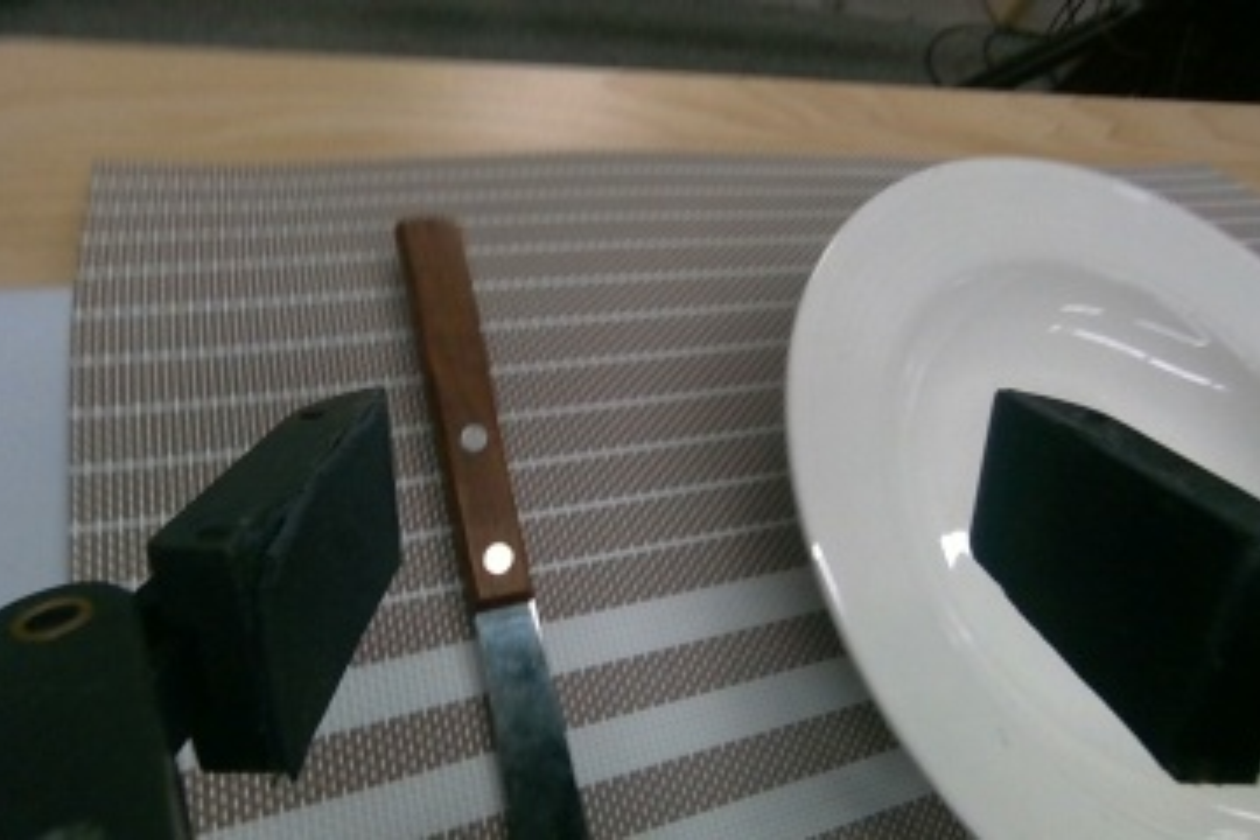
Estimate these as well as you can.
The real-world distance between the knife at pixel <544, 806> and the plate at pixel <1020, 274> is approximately 19 cm.
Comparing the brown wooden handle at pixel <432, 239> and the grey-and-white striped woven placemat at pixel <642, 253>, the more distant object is the grey-and-white striped woven placemat.
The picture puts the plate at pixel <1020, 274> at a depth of 22 cm.
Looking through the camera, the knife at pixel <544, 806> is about 15 cm away.
